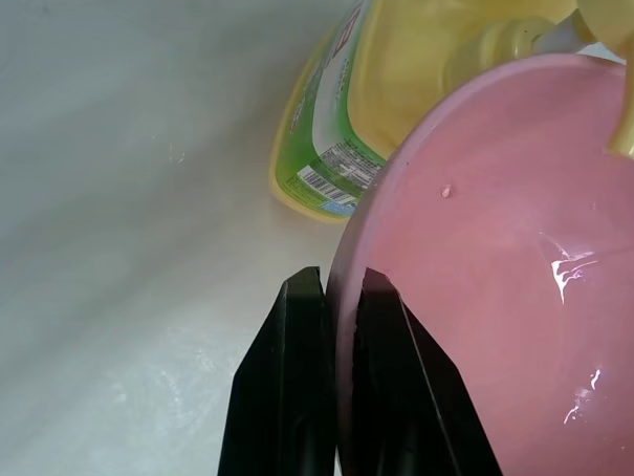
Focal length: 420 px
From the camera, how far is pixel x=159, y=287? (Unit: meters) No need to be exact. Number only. 0.23
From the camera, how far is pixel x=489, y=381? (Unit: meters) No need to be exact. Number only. 0.14
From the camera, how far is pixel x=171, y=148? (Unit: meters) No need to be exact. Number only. 0.24
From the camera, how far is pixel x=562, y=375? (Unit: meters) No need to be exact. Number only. 0.15
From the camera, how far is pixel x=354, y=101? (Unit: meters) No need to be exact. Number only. 0.15
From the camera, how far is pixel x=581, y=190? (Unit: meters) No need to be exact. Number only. 0.13
